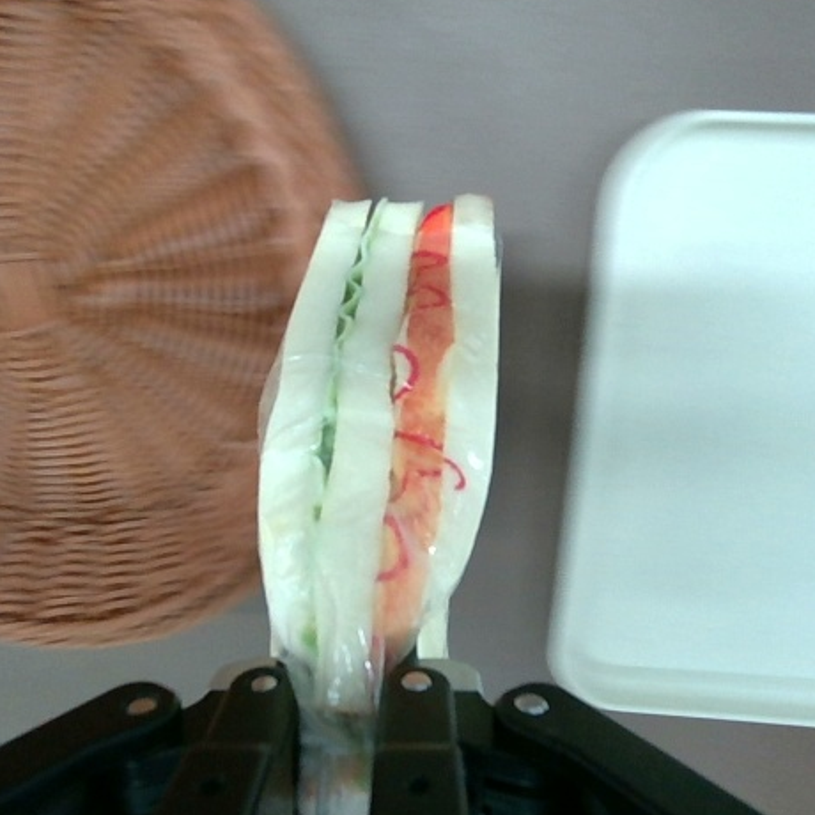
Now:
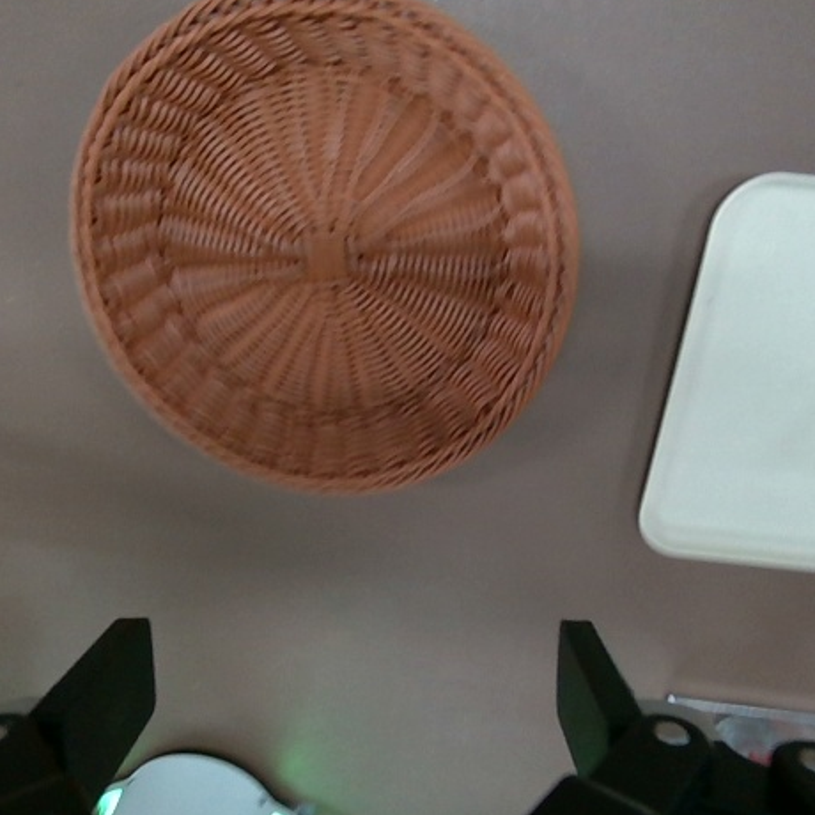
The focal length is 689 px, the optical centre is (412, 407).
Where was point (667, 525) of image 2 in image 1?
[598, 663]
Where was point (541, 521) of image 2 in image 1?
hidden
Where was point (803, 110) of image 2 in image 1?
[731, 9]
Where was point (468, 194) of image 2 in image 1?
[219, 182]
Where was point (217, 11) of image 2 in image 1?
out of view
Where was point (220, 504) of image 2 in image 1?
out of view
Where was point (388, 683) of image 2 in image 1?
out of view
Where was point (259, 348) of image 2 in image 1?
out of view
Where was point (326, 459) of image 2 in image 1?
[57, 592]
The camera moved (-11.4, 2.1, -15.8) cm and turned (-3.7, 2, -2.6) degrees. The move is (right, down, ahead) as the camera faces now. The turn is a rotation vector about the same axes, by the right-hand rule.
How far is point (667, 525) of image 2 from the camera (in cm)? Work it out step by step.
In image 1: (598, 663)
Lens distortion: small
Without the rotation = (598, 663) rotated by (3.7, -2, 2.6) degrees = (558, 619)
Parallax in x = 558 - 667 = -109 px
Pixels from centre = 558 - 412 = 146 px
Depth = (focal length * move right - pixels from centre * move ahead) / parallax = (689 * (-11.4) - 146 * (-15.8)) / (-109) = (-7854.6 - (-2306.8)) / (-109) = -5547.8 / (-109) = 50.9 cm
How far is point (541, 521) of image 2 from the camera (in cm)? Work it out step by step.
In image 1: hidden, so can't triangulate
Depth: about 51.2 cm
